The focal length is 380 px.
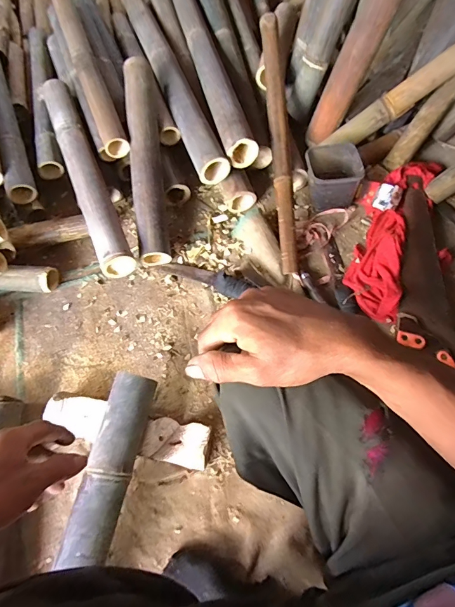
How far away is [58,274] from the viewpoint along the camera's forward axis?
873mm

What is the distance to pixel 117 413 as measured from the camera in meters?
0.630

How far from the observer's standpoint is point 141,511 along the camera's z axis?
66.2 cm

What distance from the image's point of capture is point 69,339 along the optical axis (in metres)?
0.821

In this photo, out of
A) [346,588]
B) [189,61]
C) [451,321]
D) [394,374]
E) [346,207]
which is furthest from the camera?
[189,61]

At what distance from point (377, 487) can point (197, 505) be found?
0.418 m

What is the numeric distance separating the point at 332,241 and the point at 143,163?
1.531ft

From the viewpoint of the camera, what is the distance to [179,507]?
66.1 centimetres

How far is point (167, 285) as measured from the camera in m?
0.853

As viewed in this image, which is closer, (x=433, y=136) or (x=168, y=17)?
(x=433, y=136)

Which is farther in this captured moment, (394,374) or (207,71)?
(207,71)

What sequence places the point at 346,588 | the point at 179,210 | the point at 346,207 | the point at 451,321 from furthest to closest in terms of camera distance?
the point at 179,210 > the point at 346,207 > the point at 451,321 > the point at 346,588

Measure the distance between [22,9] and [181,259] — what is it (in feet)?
4.216

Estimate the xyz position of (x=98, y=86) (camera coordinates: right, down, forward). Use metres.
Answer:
(-0.323, -0.546, 0.944)

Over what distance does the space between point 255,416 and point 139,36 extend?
122.1cm

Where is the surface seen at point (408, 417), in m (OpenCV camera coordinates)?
(0.153, 0.096, 0.320)

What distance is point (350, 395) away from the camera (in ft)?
1.089

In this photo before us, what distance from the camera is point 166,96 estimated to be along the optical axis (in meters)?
0.971

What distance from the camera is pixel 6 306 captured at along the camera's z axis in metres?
0.863

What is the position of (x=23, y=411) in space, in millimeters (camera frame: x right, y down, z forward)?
(-378, 199, 733)

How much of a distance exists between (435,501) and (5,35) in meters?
1.621

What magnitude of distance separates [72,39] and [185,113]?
419 mm

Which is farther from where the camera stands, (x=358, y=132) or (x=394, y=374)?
(x=358, y=132)
